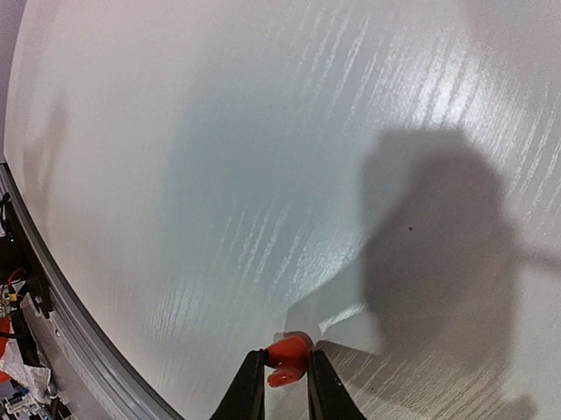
**Question:** Tell me whether the jaws would still fall short of the rail at (56, 298) once pushed 30 centimetres along their axis.
Options: Yes | No
**Answer:** No

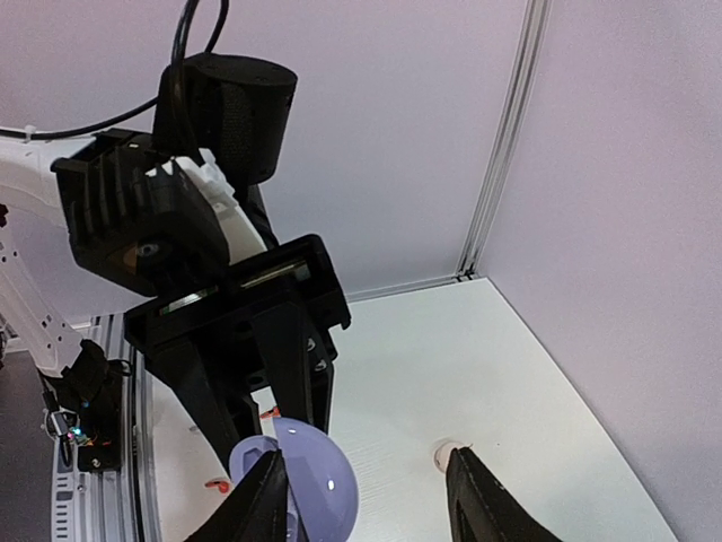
**Question:** Tell me whether the jaws would still fall short of the lid at (319, 480) once pushed 2 centimetres along their axis.
Options: Yes | No
**Answer:** No

